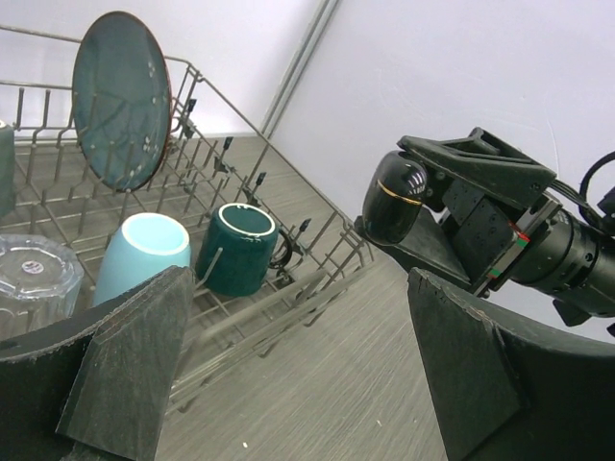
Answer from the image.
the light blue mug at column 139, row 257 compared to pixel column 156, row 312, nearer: pixel column 156, row 312
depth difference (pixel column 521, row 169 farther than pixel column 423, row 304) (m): 0.055
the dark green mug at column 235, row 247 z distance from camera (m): 0.416
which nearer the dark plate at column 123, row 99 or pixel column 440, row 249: pixel column 440, row 249
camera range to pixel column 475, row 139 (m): 0.233
